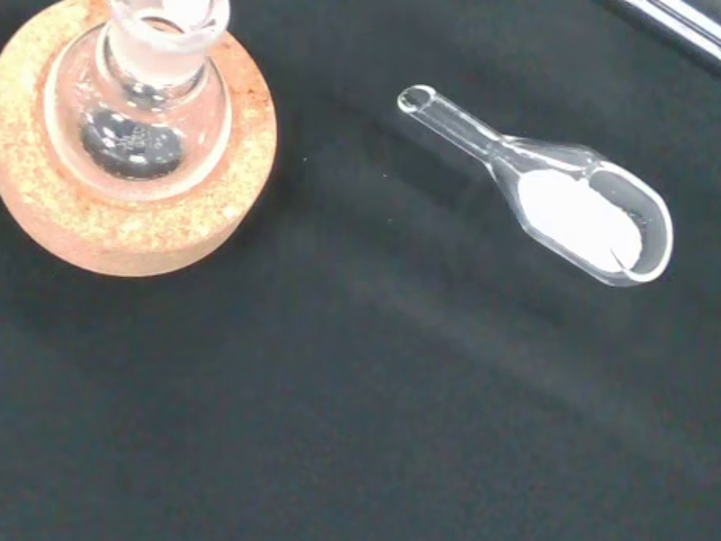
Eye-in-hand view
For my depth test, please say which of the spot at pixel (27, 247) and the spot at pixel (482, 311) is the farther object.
Looks like the spot at pixel (482, 311).
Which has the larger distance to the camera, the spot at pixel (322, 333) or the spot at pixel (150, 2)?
The spot at pixel (322, 333) is farther.
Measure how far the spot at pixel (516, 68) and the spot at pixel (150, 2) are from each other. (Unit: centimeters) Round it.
That's roughly 17 cm.
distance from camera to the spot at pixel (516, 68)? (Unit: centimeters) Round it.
Estimated at 35 cm.
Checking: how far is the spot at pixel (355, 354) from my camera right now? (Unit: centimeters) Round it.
30 cm, roughly.
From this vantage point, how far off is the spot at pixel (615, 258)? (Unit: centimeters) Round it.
Estimated at 33 cm.
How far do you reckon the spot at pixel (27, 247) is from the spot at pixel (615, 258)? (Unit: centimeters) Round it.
I'd say 19 cm.
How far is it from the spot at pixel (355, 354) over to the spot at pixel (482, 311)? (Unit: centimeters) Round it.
Estimated: 5 cm.
